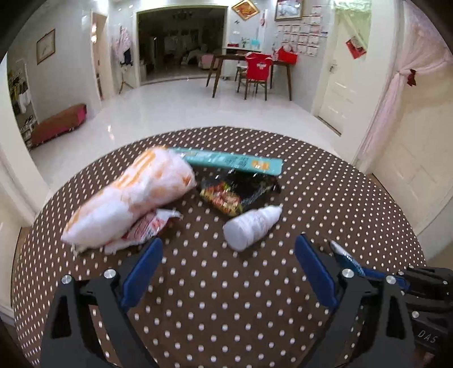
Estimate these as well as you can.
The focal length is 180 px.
Query: Knock the red-and-white wrapper into the teal pack: which way does the teal pack go on camera, left or right?
Result: Right.
Query: Should I tell a person facing the camera to turn to their left from the red-and-white wrapper to find the black snack packet at column 237, row 189?
Result: Yes.
